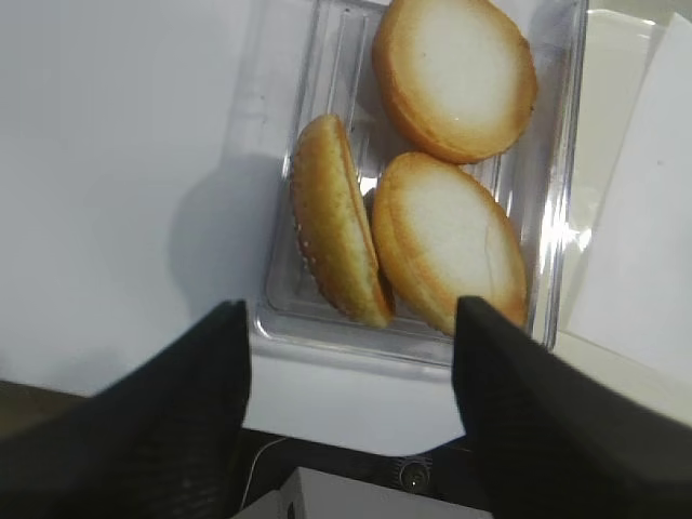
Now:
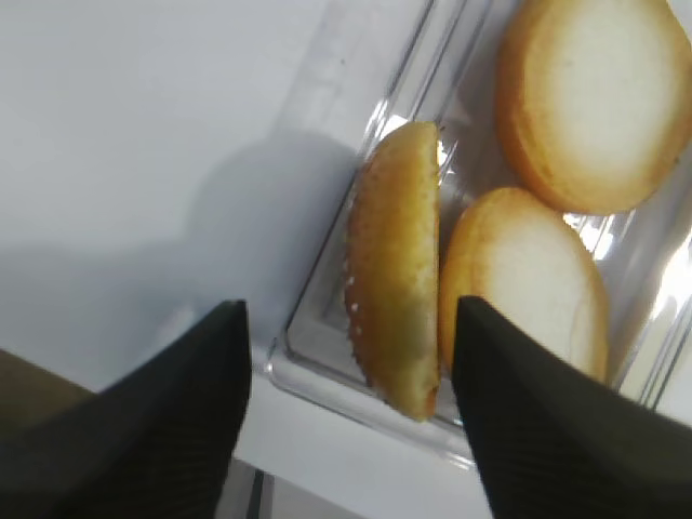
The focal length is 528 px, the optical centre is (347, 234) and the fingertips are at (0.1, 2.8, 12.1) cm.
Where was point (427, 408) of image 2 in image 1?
[383, 312]
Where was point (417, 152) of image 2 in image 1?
[323, 128]
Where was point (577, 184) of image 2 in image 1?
[456, 138]
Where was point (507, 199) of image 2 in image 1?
[408, 160]
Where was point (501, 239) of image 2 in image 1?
[408, 186]
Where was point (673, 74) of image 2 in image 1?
[508, 47]
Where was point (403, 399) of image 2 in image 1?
[363, 308]
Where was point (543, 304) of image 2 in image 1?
[456, 229]
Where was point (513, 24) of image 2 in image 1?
[376, 38]
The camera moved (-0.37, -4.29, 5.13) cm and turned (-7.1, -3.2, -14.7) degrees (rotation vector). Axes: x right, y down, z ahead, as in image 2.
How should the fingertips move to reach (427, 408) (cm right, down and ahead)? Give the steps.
Same point in image 1: (383, 312)
Lens distortion: small
With the camera's turn undone = (383, 312) rotated by (7.1, 3.2, 14.7) degrees = (399, 257)
Shift in y = 257 − 408 = -151 px
Pixels from centre = 257 − 234 = 23 px
Depth = (focal length × move down − pixels from centre × move ahead) ÷ shift = (528 × (-4.29) − 23 × 5.13) ÷ (-151) = (-2265.12 − 117.99) ÷ (-151) = -2383.11 ÷ (-151) = 15.8 cm
Right of the camera = (x − centre x) × depth ÷ focal length = (427 − 347) × 15.8 ÷ 528 = 2.4 cm
Down from the camera = (y − centre y) × depth ÷ focal length = (408 − 234) × 15.8 ÷ 528 = 5.2 cm
Offset = (right, down, depth) − fingertips = (2.4, 5.2, 15.8) − (0.1, 2.8, 12.1) = (2.3, 2.4, 3.7) cm
Between the fingers? no
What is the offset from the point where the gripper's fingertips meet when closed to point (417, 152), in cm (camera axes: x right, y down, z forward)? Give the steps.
Same point in image 1: (323, 128)
Lens distortion: small
With the camera's turn undone = (323, 128) rotated by (7.1, 3.2, 14.7) degrees = (389, 60)
Shift in y = 60 − 152 = -92 px
Pixels from centre = 60 − 234 = -174 px
Depth = (focal length × move down − pixels from centre × move ahead) ÷ shift = (528 × (-4.29) − (-174) × 5.13) ÷ (-92) = (-2265.12 − (-892.62)) ÷ (-92) = -1372.5 ÷ (-92) = 14.9 cm
Right of the camera = (x − centre x) × depth ÷ focal length = (417 − 347) × 14.9 ÷ 528 = 2.0 cm
Down from the camera = (y − centre y) × depth ÷ focal length = (152 − 234) × 14.9 ÷ 528 = -2.3 cm
Offset = (right, down, depth) − fingertips = (2.0, -2.3, 14.9) − (0.1, 2.8, 12.1) = (1.9, -5.1, 2.8) cm
Between the fingers? no
